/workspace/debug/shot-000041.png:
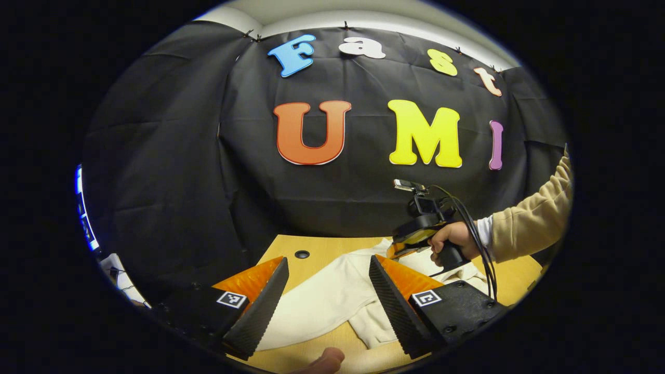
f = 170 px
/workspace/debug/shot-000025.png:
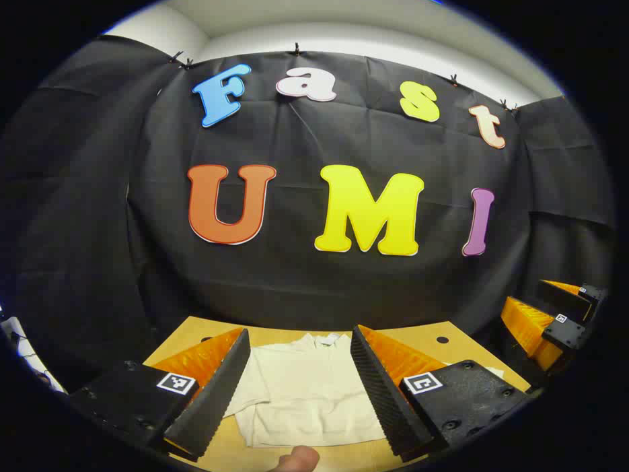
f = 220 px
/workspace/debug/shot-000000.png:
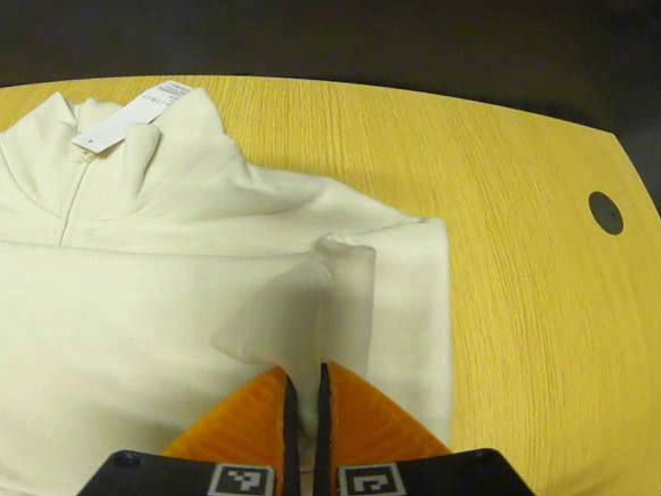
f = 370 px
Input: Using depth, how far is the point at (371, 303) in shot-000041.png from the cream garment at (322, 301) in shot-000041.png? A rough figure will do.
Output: The point at (371, 303) in shot-000041.png and the cream garment at (322, 301) in shot-000041.png are 12 centimeters apart.
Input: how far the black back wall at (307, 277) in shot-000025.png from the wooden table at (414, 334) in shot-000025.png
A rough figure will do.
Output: In the real scene, the black back wall at (307, 277) in shot-000025.png and the wooden table at (414, 334) in shot-000025.png are separated by 49 centimeters, point to point.
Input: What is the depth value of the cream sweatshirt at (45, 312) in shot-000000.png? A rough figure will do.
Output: The range from the camera to the cream sweatshirt at (45, 312) in shot-000000.png is 17 centimeters.
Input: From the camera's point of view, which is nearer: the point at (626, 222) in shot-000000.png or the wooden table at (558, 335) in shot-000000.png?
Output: Comparing the point at (626, 222) in shot-000000.png with the wooden table at (558, 335) in shot-000000.png, the nearer to the camera is the wooden table at (558, 335) in shot-000000.png.
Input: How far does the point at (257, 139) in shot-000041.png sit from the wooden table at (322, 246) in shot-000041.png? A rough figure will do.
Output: The wooden table at (322, 246) in shot-000041.png and the point at (257, 139) in shot-000041.png sit about 55 centimeters from each other.
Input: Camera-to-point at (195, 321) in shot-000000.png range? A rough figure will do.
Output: In camera coordinates, the point at (195, 321) in shot-000000.png has a depth of 19 centimeters.
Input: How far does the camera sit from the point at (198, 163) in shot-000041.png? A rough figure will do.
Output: Relative to the camera, the point at (198, 163) in shot-000041.png sits at a depth of 50 centimeters.
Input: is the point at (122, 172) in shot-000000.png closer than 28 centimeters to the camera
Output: Yes.
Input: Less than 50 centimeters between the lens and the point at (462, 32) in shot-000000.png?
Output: Yes.
